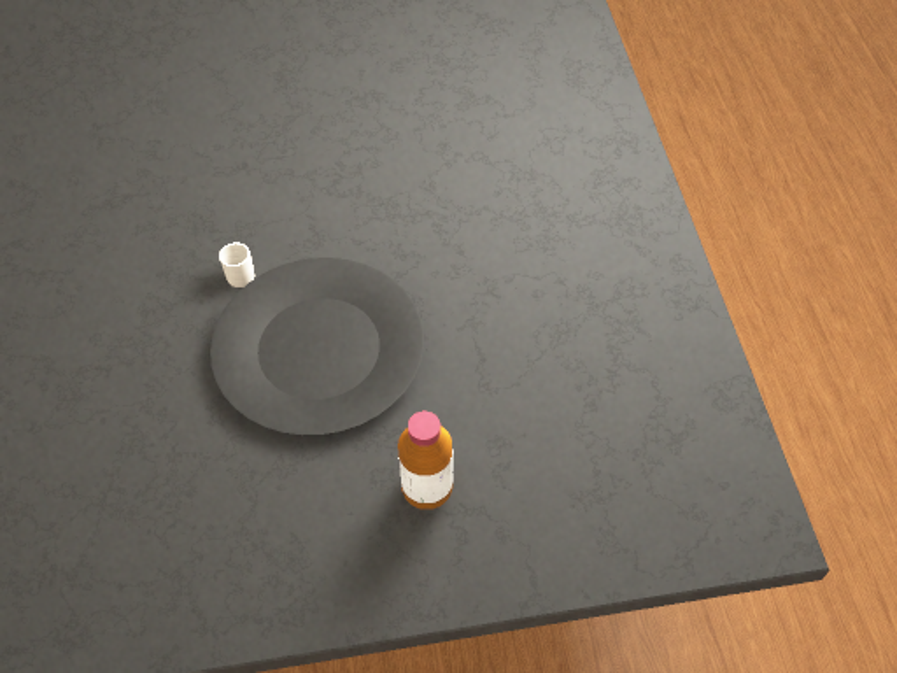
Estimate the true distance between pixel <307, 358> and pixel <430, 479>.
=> 9 inches
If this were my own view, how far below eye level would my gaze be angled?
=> 56°
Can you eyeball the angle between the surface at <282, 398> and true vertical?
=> 75°
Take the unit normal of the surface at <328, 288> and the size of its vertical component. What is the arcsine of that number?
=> 73°
